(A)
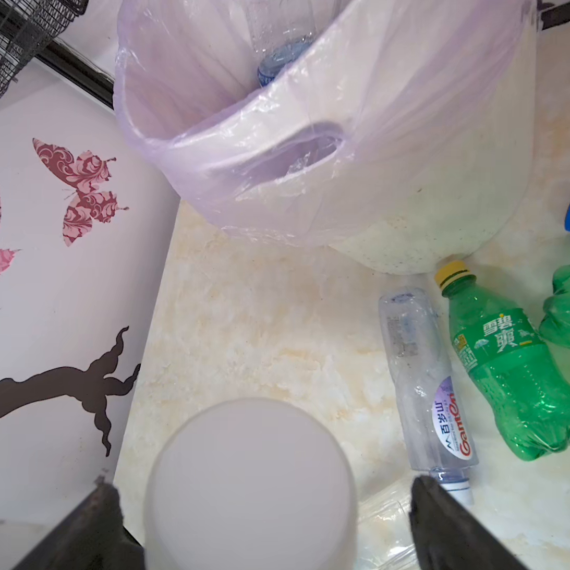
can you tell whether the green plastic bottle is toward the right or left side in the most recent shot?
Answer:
Right.
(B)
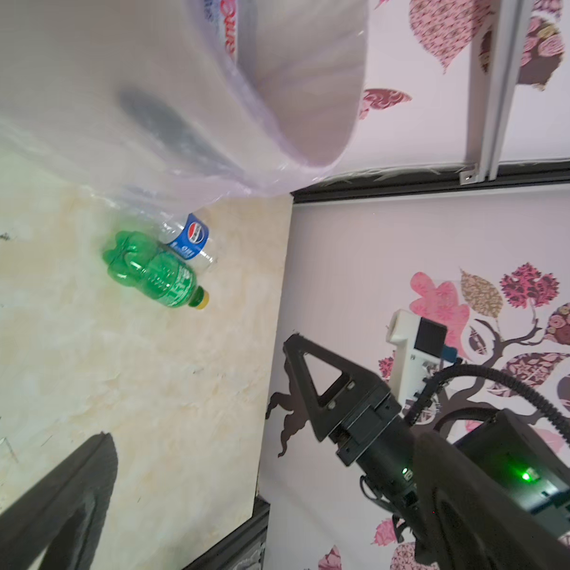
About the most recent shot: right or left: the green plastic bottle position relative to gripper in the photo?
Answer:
Left.
